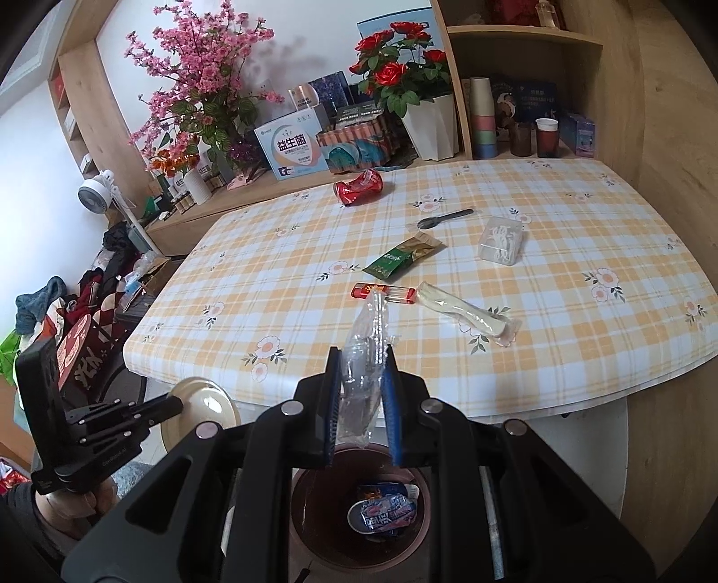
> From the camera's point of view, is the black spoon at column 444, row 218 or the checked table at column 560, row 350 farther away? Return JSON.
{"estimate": "black spoon"}
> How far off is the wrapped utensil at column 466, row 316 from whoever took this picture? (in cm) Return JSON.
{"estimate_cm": 29.1}
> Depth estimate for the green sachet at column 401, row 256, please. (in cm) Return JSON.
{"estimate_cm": 38.4}
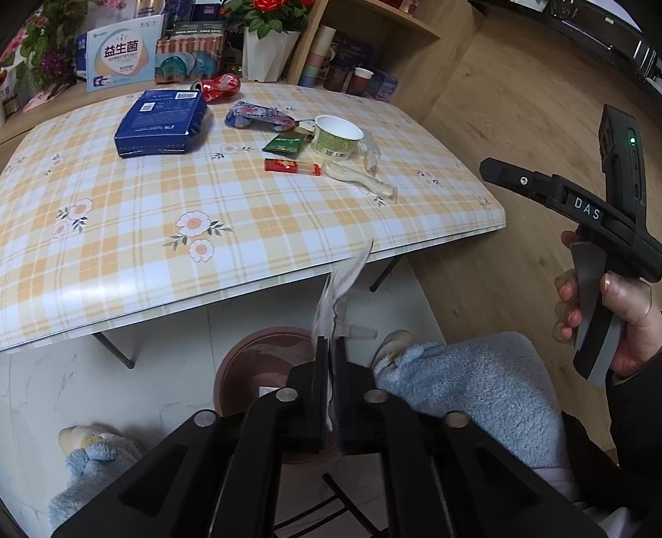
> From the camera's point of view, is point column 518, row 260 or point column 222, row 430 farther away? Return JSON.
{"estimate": "point column 518, row 260"}
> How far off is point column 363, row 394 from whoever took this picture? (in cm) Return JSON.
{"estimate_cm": 8.0}
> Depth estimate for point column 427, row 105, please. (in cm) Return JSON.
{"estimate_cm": 83.1}
